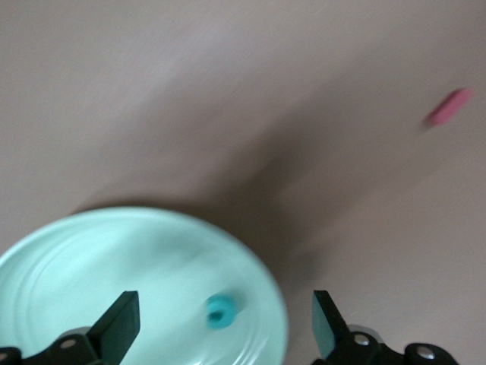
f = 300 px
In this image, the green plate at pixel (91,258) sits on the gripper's left.
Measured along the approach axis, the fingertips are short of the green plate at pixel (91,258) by 2.5 cm.
